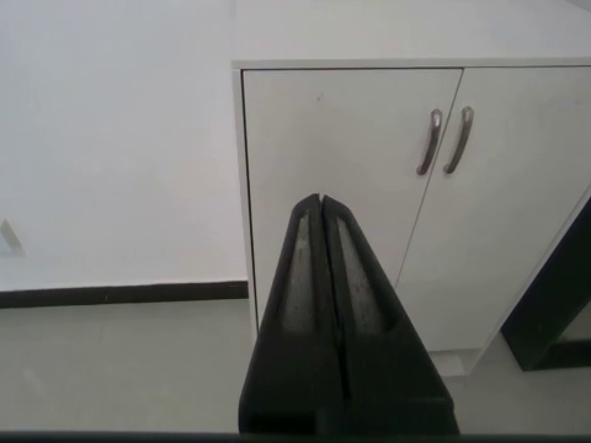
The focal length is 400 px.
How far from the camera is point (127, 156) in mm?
703

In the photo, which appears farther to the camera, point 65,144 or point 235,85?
point 65,144

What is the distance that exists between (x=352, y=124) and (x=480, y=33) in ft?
0.569

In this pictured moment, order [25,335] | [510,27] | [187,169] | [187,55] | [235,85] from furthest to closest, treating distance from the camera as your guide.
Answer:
[25,335] → [187,169] → [187,55] → [510,27] → [235,85]

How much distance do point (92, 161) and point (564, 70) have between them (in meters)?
0.695

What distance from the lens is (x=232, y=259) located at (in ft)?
2.962

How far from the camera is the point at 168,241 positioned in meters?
0.849

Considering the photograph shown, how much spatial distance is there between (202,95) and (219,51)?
0.250ft

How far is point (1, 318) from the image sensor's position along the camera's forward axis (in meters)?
0.920

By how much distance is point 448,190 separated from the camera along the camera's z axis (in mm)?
507

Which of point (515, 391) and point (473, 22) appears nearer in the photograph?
point (473, 22)

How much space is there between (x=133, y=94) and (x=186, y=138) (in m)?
0.107

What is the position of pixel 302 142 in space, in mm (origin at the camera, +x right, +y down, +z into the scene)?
(7, -84, 429)

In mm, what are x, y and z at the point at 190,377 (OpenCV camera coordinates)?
(-225, 332, 850)

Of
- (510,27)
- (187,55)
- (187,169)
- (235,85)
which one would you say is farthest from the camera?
(187,169)

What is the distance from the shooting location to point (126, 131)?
67.0cm

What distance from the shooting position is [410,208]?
522 mm

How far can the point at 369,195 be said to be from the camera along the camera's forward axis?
496mm

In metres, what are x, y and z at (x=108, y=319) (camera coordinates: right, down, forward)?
(-0.437, 0.229, 0.930)

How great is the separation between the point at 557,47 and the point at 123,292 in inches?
35.89

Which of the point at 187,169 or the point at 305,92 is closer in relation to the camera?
the point at 305,92

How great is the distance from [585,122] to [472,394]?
633 millimetres

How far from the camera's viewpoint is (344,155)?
0.449m
